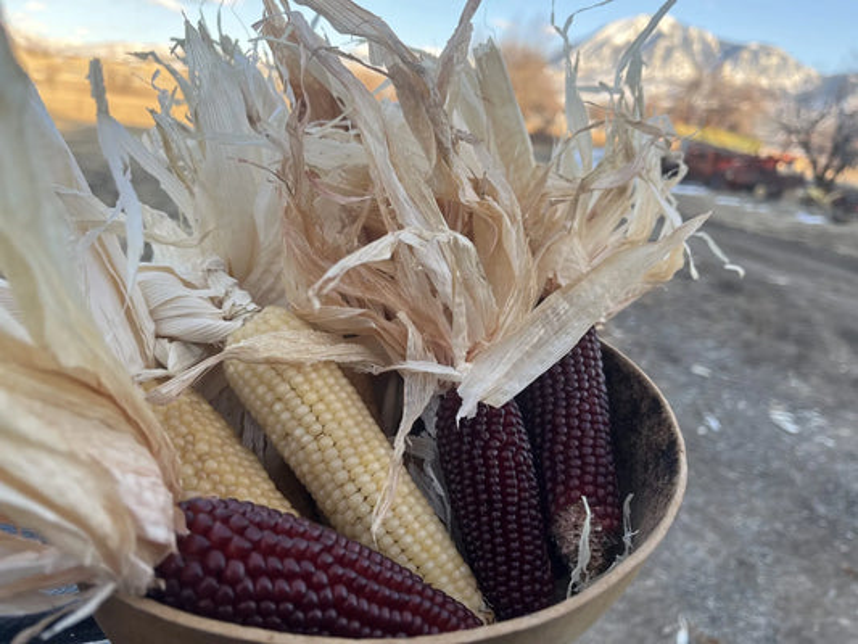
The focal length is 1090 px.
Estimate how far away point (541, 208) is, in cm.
48.3
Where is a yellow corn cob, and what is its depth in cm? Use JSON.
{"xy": [345, 459], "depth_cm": 45.4}
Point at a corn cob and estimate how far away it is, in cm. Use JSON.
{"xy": [297, 577], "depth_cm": 42.7}
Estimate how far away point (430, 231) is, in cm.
46.5
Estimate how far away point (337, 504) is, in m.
0.454
